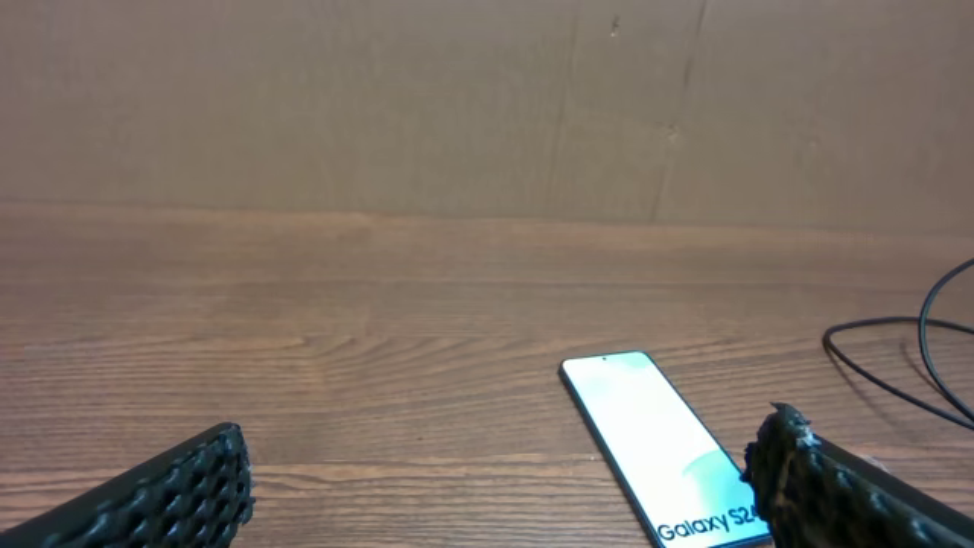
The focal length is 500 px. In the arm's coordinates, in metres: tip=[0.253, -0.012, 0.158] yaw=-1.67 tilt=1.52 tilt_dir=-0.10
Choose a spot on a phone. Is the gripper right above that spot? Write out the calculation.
Phone: at (655, 443)
Going straight down, the gripper lands: below the picture
Gap right in the picture ~ 0.121 m
Gap up in the picture ~ 0.153 m
Picture right, in the arm's axes = (cos(yaw), sin(yaw)) = (cos(-1.67), sin(-1.67)) = (-0.099, -0.995)
Picture up, in the arm's axes = (-sin(yaw), cos(yaw)) = (0.995, -0.099)
Move = gap right * picture right + gap up * picture up = 0.121 * (-0.099, -0.995) + 0.153 * (0.995, -0.099) = (0.140, -0.136) m
Goal = tip + move = (0.253, -0.012) + (0.140, -0.136) = (0.393, -0.148) m
Length of the move = sqrt(0.140**2 + (-0.136)**2) = 0.195 m
Lined up (within 0.02 m)? 0.195 >= 0.02, so no
